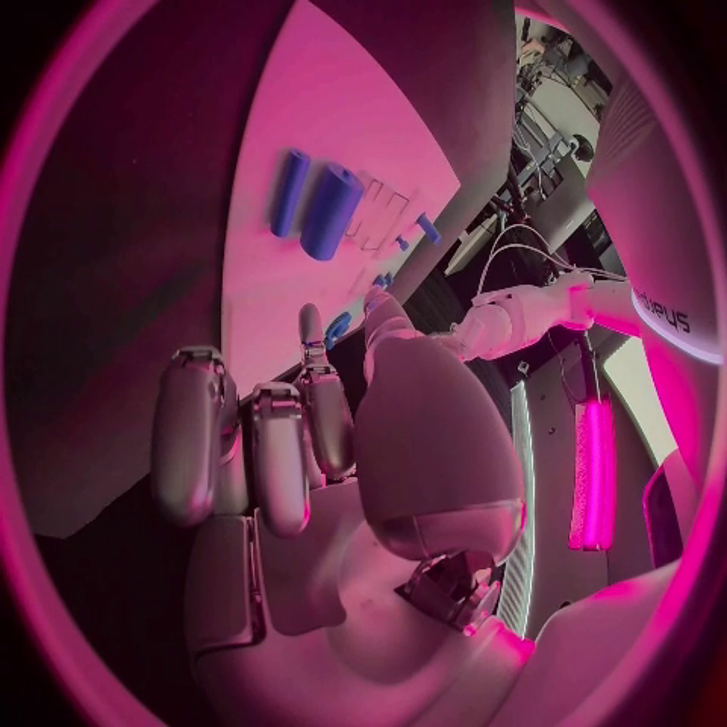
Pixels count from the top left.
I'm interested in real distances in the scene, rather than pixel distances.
### Calculate the distance from the spot at pixel column 271, row 268 to the spot at pixel column 315, row 246.
Roughly 49 millimetres

### How far back from the lens is the spot at pixel column 350, row 280?
Roughly 311 millimetres

### how much deeper in the frame is the spot at pixel column 538, row 405 than the spot at pixel column 234, row 361
Roughly 1750 millimetres

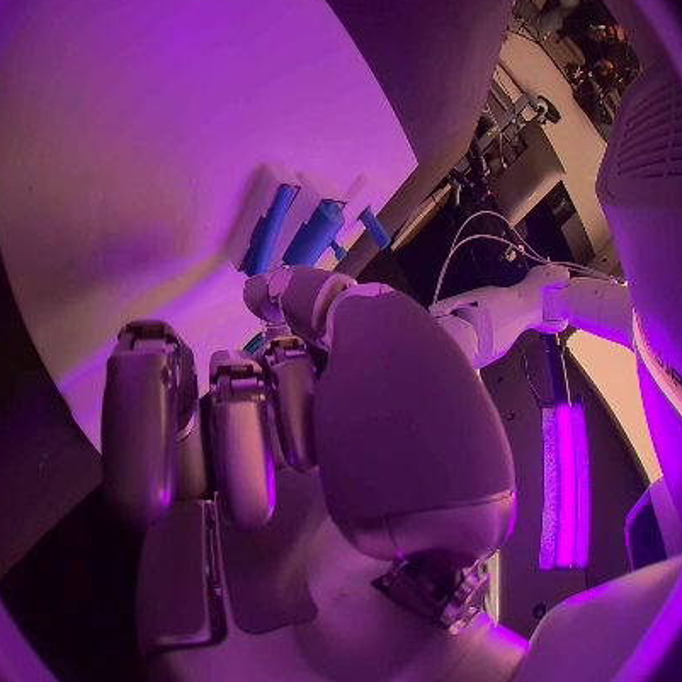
### Calculate the distance from the spot at pixel column 254, row 267 to the spot at pixel column 250, row 164.
Roughly 49 millimetres

### How far back from the lens is the spot at pixel column 478, row 349?
Roughly 348 millimetres

### how much deeper in the frame is the spot at pixel column 424, row 87 than the spot at pixel column 250, row 164
Roughly 48 millimetres

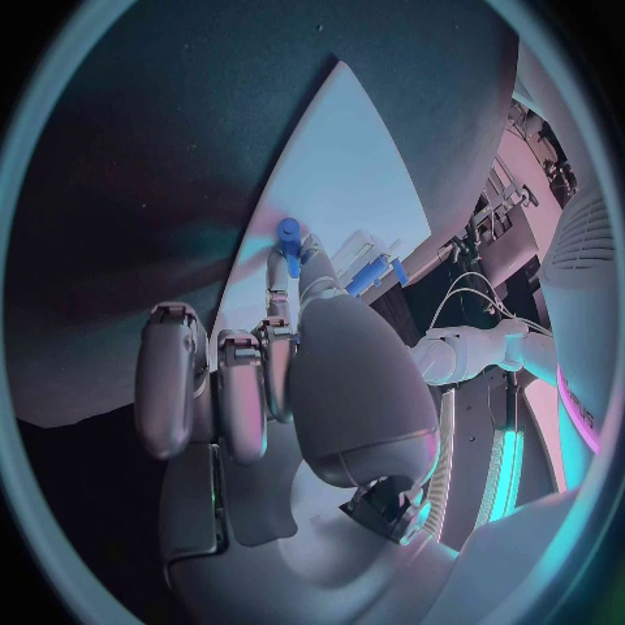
### Calculate the distance from the spot at pixel column 440, row 162 to the spot at pixel column 401, row 173.
Roughly 66 millimetres

### How far back from the lens is the spot at pixel column 326, row 173?
Roughly 90 millimetres

### how much deeper in the frame is the spot at pixel column 462, row 339 than the spot at pixel column 401, row 173
Roughly 206 millimetres

